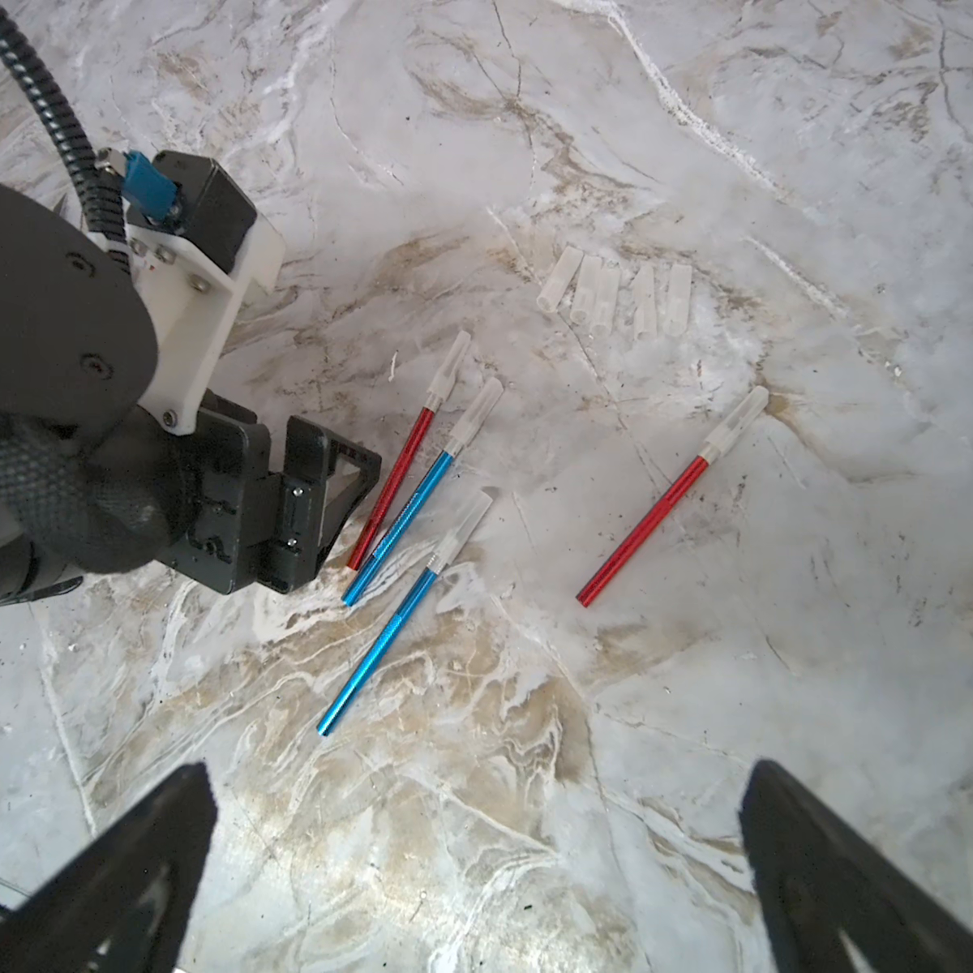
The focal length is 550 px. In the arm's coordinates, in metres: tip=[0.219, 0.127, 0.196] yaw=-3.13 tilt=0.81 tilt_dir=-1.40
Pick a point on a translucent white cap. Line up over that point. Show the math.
Translucent white cap: at (720, 440)
Spot straight below the gripper: (546, 726)
Offset right in the image ≈ 0.096 m
Offset up in the image ≈ 0.130 m
Image right, in the arm's axes = (cos(yaw), sin(yaw)) = (cos(-3.13), sin(-3.13)) = (-1.000, -0.012)
Image up, in the arm's axes = (-sin(yaw), cos(yaw)) = (0.012, -1.000)
Move = offset right * image right + offset up * image up = 0.096 * (-1.000, -0.012) + 0.130 * (0.012, -1.000) = (-0.094, -0.131) m
New position = tip + move = (0.219, 0.127) + (-0.094, -0.131) = (0.125, -0.004) m
Length of the move = sqrt((-0.094)^2 + (-0.131)^2) = 0.161 m
Already lined up (within 0.02 m)? 0.161 >= 0.02, so no
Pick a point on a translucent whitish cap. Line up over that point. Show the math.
Translucent whitish cap: at (487, 396)
Spot straight below the gripper: (546, 726)
Offset right in the image ≈ -0.026 m
Offset up in the image ≈ 0.162 m
Image right, in the arm's axes = (cos(yaw), sin(yaw)) = (cos(-3.13), sin(-3.13)) = (-1.000, -0.012)
Image up, in the arm's axes = (-sin(yaw), cos(yaw)) = (0.012, -1.000)
Move = offset right * image right + offset up * image up = -0.026 * (-1.000, -0.012) + 0.162 * (0.012, -1.000) = (0.028, -0.162) m
New position = tip + move = (0.219, 0.127) + (0.028, -0.162) = (0.247, -0.035) m
Length of the move = sqrt(0.028^2 + (-0.162)^2) = 0.164 m
Already lined up (within 0.02 m)? 0.164 >= 0.02, so no
